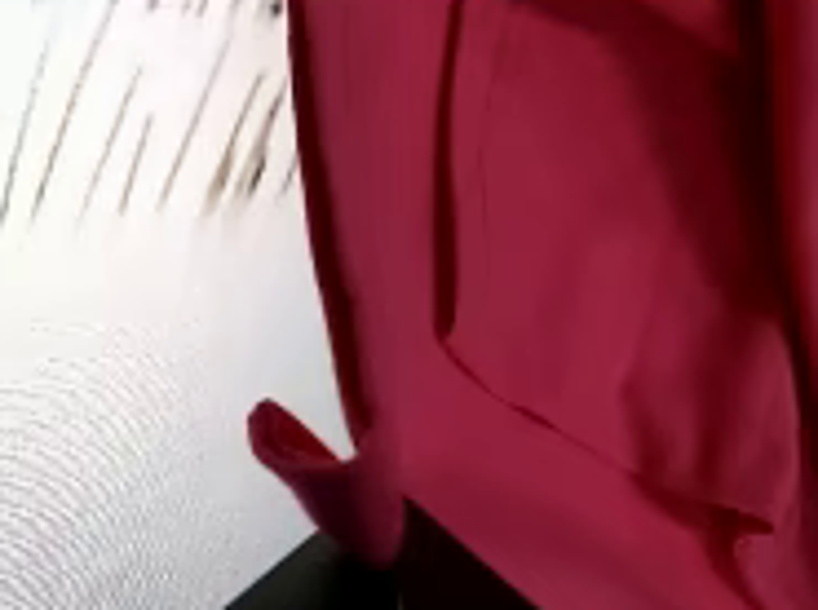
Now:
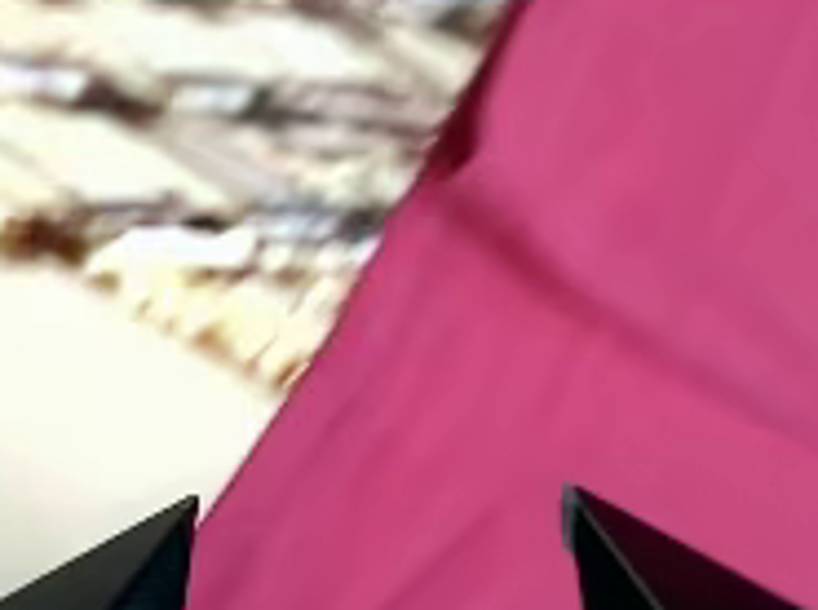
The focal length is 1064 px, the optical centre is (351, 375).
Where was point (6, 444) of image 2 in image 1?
out of view
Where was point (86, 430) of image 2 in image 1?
out of view
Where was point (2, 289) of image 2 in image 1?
out of view
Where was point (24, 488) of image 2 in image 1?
out of view
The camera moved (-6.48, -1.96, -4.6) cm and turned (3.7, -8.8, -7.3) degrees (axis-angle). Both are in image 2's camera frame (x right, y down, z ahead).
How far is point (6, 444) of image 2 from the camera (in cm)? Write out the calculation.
In image 1: out of view, so can't triangulate
Estimated depth ~ 23.8 cm
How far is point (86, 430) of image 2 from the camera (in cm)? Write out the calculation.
In image 1: out of view, so can't triangulate
Estimated depth ~ 24.2 cm
